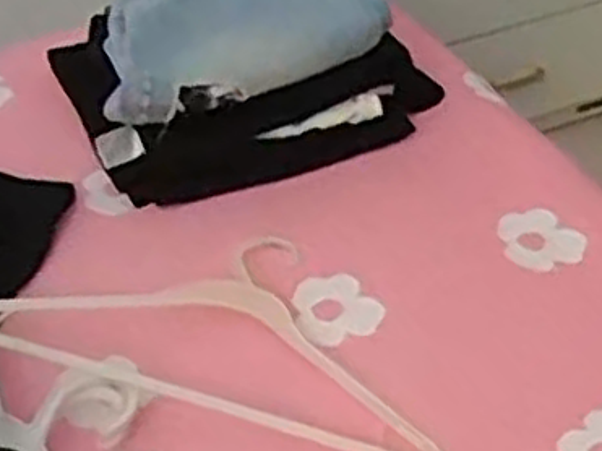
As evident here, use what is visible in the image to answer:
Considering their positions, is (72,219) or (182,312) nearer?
(182,312)

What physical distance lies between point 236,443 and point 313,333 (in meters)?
0.113

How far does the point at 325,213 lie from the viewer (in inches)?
36.69

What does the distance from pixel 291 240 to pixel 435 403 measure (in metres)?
0.198

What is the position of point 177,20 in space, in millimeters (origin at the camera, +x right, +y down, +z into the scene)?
(-110, -186, 971)

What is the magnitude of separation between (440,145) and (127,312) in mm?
354

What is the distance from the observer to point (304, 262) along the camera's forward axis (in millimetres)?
869

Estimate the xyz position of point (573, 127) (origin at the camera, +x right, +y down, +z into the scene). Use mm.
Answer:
(478, -173, 1795)

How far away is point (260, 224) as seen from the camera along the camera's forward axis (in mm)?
912

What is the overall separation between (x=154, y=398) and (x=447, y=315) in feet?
0.812

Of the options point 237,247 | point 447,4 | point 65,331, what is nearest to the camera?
point 65,331

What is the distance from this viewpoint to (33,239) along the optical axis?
936 millimetres

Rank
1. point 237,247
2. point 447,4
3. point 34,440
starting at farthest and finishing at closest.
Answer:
point 447,4
point 237,247
point 34,440

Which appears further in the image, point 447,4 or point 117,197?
point 447,4

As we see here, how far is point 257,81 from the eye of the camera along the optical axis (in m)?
0.927

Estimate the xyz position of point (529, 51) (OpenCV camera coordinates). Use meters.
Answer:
(0.373, -0.284, 1.681)

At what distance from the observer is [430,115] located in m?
1.029

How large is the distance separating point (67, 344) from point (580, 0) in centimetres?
119.4

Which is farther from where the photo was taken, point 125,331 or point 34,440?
point 125,331

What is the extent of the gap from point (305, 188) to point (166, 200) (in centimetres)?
12.6

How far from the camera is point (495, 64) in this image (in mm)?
1653

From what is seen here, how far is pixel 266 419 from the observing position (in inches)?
29.05

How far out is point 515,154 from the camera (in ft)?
3.238
